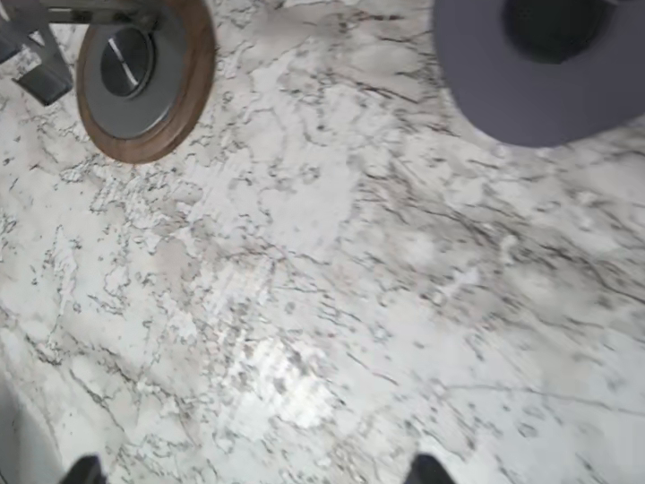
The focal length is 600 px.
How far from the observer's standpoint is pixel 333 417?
258mm

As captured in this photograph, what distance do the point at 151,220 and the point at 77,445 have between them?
0.397 feet

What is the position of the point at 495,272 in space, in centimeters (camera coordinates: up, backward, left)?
(-0.8, -22.9, -6.1)

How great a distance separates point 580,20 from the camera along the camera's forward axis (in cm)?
21.1

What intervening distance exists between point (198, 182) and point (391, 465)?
0.144 meters

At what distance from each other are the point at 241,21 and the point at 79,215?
140mm

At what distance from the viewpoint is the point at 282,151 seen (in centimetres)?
26.9

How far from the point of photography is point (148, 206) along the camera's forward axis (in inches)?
12.02

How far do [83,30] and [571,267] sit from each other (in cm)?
28.0

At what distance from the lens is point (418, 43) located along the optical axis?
0.790 feet

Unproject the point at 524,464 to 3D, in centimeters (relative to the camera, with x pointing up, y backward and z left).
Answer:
(-6.8, -22.7, -6.7)

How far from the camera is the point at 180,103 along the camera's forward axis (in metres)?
0.285

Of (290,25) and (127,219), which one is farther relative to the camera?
(127,219)

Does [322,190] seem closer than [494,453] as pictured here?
No

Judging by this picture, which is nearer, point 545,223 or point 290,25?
point 545,223

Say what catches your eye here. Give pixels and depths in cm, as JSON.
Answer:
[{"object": "table", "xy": [346, 287], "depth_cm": 25.5}, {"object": "grey stand", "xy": [570, 52], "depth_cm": 21.4}]

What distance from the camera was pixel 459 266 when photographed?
0.772ft

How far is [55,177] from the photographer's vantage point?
33.9 centimetres
